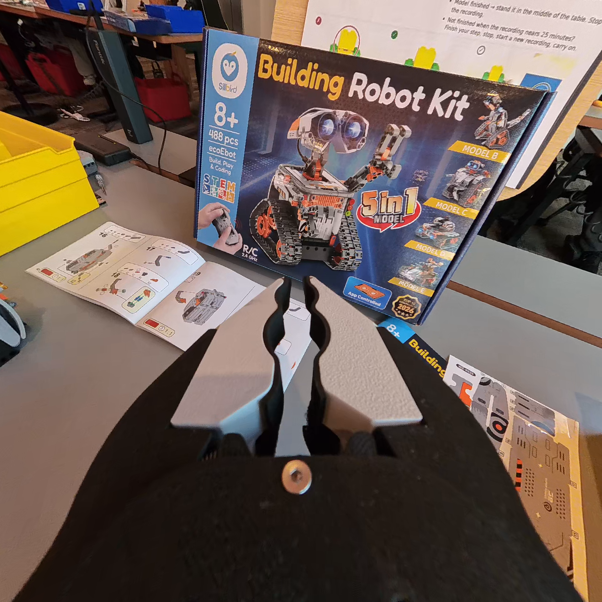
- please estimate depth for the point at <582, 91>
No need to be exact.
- 23cm
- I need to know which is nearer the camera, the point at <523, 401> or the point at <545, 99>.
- the point at <545, 99>
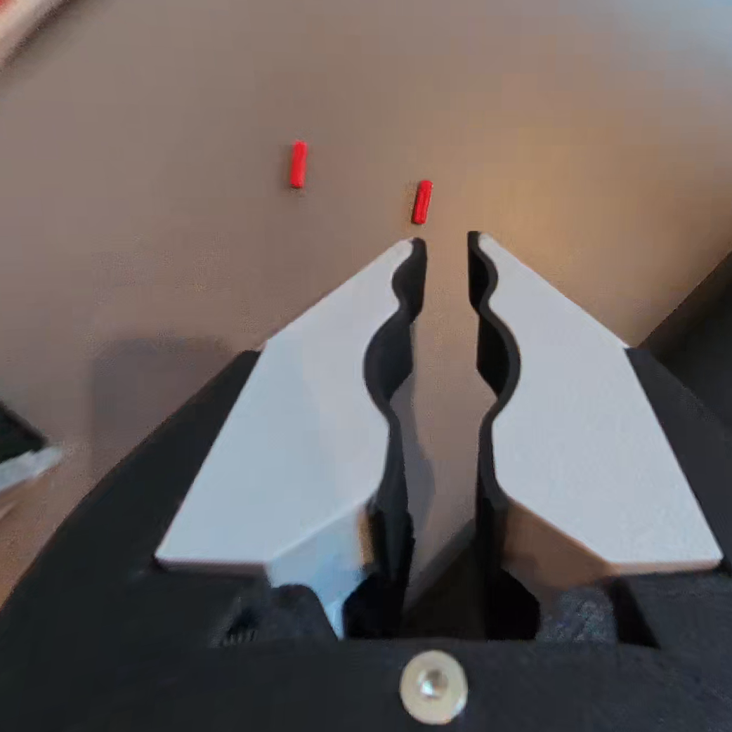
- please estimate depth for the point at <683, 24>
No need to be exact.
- 19cm
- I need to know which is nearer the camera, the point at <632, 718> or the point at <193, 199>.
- the point at <632, 718>
